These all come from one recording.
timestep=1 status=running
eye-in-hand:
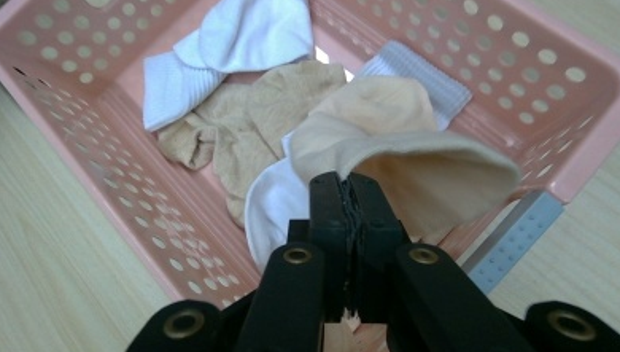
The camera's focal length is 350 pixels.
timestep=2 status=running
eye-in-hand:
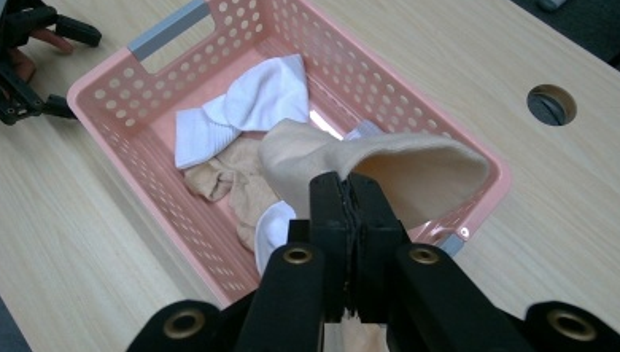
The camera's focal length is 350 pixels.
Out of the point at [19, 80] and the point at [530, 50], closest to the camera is the point at [19, 80].
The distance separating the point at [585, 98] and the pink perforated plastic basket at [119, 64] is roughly 44.9 cm.
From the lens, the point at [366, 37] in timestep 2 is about 38.7 cm away.
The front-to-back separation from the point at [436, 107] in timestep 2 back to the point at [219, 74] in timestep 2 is 11.0 cm.
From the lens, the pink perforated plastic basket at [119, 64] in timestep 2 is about 28.9 cm away.
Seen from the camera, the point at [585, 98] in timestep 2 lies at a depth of 35.4 cm.
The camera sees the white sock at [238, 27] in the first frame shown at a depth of 25.0 cm.
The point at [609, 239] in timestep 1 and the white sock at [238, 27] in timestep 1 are 27.7 cm apart.
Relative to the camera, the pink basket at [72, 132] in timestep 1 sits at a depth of 19.9 cm.
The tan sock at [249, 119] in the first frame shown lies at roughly 24.8 cm from the camera.
